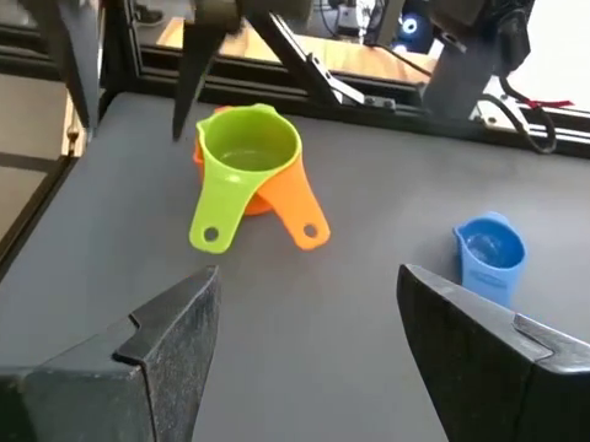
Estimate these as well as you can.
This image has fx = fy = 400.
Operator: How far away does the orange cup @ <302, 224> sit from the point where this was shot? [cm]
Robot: 29 centimetres
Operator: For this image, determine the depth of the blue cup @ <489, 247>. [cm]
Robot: 33 centimetres
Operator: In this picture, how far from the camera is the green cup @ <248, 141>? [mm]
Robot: 316 millimetres
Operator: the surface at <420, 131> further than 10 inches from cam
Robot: yep
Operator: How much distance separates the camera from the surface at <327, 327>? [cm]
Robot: 28 centimetres
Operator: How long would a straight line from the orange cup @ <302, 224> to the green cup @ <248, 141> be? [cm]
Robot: 8 centimetres
